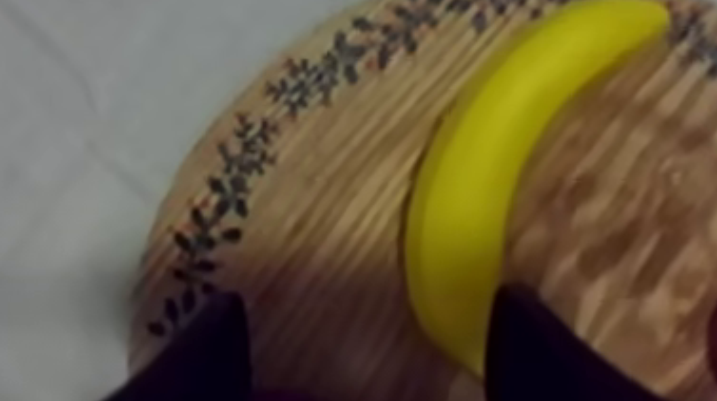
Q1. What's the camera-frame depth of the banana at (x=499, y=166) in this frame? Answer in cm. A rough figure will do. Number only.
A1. 25

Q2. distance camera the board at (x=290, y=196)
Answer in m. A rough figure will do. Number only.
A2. 0.29

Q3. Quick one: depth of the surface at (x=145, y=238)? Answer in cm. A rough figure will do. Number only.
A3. 30

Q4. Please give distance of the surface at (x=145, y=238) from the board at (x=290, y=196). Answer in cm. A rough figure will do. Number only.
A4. 7

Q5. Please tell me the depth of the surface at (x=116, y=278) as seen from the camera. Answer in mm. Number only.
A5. 300

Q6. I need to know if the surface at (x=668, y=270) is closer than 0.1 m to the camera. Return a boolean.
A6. False

